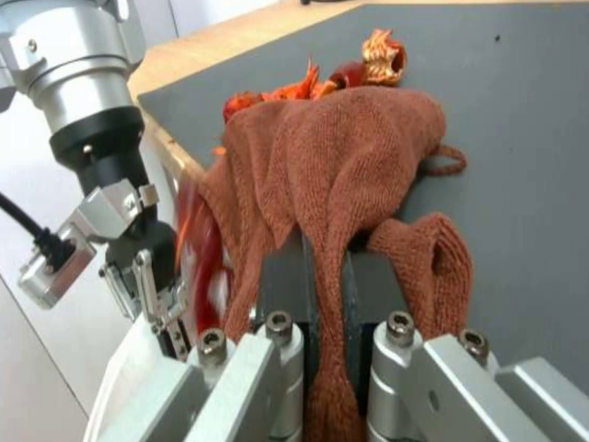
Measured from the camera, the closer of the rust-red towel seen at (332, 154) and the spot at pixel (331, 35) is the rust-red towel seen at (332, 154).
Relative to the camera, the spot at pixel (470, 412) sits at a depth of 0.064 m.
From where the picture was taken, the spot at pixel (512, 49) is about 0.328 m away.
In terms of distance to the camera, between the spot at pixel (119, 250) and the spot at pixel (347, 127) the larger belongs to the spot at pixel (119, 250).
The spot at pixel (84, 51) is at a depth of 0.237 m.
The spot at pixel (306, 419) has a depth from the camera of 0.099 m.
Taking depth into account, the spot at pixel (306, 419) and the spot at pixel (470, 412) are 0.049 m apart.
